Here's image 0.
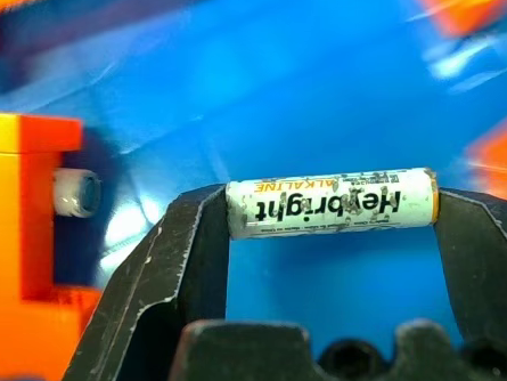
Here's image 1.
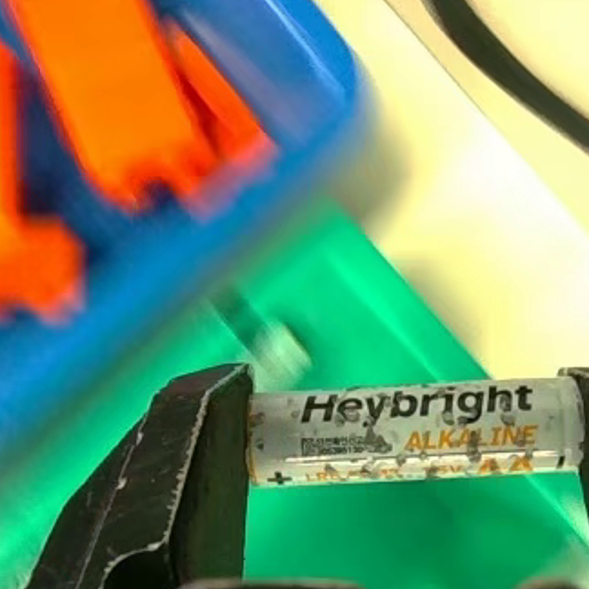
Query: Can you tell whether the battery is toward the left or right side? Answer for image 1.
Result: right
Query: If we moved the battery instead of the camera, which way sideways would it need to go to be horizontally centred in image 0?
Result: left
